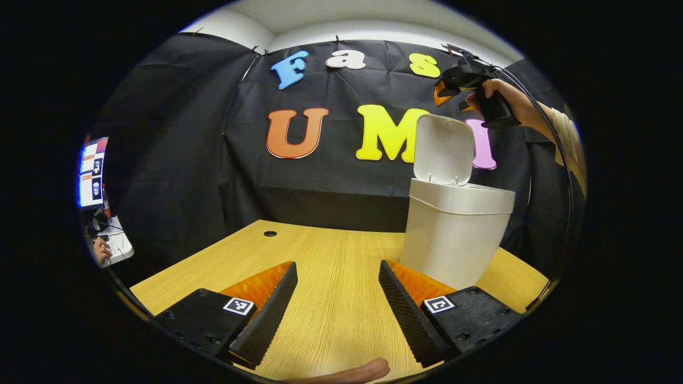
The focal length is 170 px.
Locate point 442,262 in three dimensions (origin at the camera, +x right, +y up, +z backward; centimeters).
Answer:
(16.9, -12.2, -22.6)

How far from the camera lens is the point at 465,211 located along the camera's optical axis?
0.203m

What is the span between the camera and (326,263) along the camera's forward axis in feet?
1.418

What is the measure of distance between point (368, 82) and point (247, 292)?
37.59 inches

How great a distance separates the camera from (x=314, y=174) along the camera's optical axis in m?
0.719

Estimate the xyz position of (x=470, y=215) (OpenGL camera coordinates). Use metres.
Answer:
(0.199, -0.032, -0.202)

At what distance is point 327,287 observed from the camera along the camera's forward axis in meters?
0.328

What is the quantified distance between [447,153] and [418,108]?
1.628 feet

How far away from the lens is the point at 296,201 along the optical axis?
731 millimetres

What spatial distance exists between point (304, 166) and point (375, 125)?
380 millimetres

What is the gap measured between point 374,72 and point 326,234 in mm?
947

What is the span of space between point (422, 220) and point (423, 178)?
0.148 m

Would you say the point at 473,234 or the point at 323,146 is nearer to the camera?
the point at 473,234

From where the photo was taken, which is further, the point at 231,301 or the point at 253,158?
the point at 253,158

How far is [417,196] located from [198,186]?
825mm

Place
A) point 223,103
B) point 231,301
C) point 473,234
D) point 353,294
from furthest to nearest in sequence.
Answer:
point 223,103, point 353,294, point 473,234, point 231,301

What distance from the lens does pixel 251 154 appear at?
27.43 inches

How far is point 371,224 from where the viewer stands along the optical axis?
0.725 m

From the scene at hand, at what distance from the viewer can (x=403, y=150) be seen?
701 mm

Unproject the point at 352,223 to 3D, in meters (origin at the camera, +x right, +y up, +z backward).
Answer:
(0.055, -0.131, -0.729)

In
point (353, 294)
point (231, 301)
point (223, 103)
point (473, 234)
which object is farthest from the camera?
point (223, 103)

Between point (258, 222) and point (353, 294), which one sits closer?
point (353, 294)

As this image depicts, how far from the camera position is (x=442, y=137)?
353 millimetres
